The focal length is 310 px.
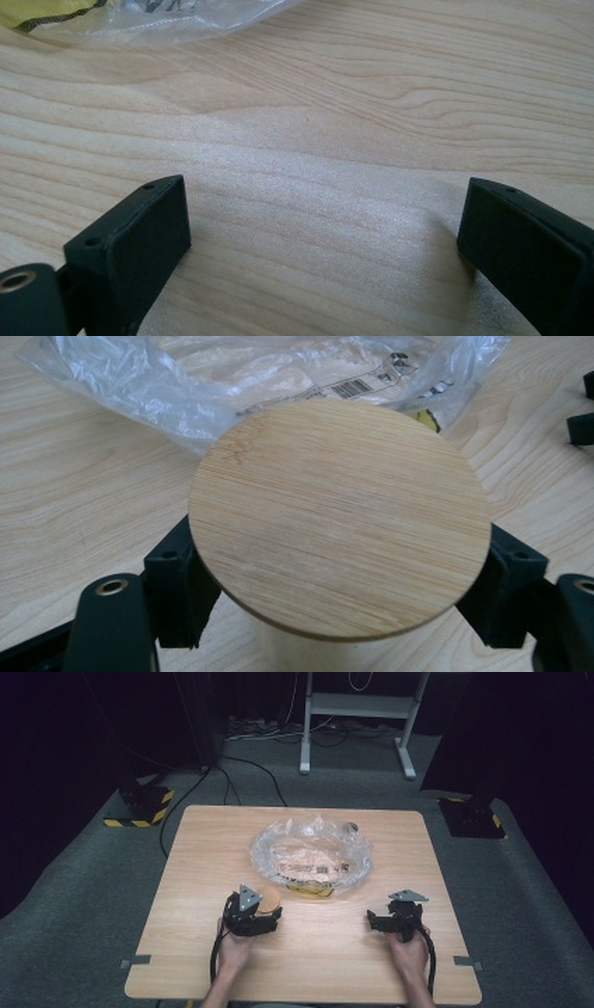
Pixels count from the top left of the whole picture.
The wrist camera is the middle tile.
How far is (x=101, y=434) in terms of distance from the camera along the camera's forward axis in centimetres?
24.4

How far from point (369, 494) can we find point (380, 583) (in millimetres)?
21

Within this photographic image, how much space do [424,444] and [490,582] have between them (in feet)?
0.125

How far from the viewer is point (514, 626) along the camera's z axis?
7.2 centimetres

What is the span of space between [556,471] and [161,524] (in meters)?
0.329

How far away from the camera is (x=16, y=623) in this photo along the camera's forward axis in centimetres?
16.2

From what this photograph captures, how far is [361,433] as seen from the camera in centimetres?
8.4

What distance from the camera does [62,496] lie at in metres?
0.208

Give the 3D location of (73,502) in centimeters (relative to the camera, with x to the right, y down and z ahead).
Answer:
(-15.3, -0.1, 20.6)

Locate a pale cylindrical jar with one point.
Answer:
(293, 649)

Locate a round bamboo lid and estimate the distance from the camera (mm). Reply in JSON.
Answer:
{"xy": [335, 511], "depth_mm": 69}

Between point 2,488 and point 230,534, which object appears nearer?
point 230,534

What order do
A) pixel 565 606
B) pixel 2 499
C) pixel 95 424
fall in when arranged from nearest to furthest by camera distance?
pixel 565 606 < pixel 2 499 < pixel 95 424

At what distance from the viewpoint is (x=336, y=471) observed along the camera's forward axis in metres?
0.076

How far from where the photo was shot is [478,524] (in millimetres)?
68

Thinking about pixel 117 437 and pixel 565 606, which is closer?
pixel 565 606

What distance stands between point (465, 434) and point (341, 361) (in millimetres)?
152

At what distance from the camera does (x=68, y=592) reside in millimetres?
173

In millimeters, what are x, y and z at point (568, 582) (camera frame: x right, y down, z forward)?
(58, 17, 65)
